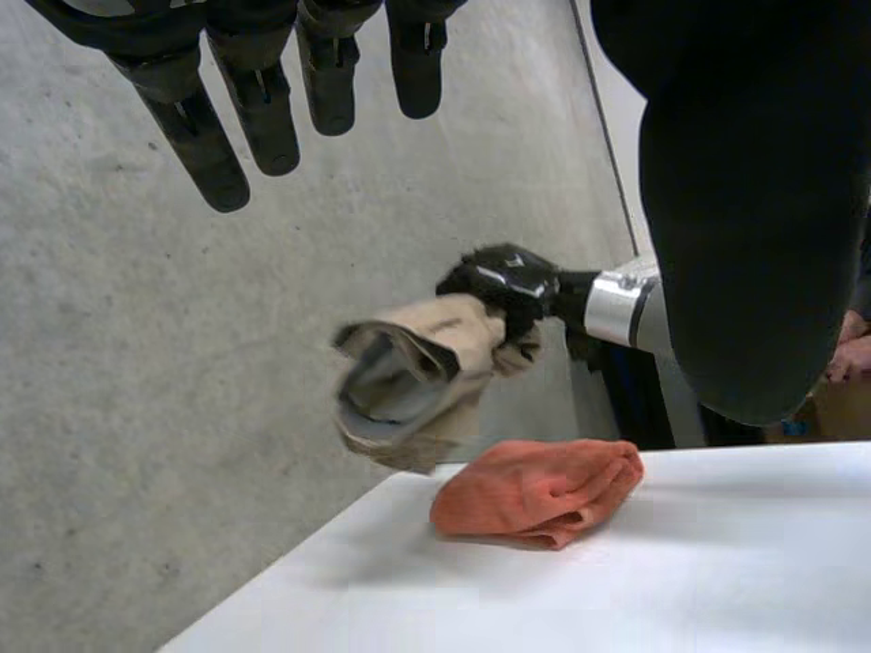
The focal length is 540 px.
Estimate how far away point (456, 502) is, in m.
0.640
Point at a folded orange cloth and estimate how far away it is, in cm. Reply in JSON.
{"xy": [538, 494], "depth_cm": 54.1}
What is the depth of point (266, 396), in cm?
78.9
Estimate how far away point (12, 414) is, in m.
0.539
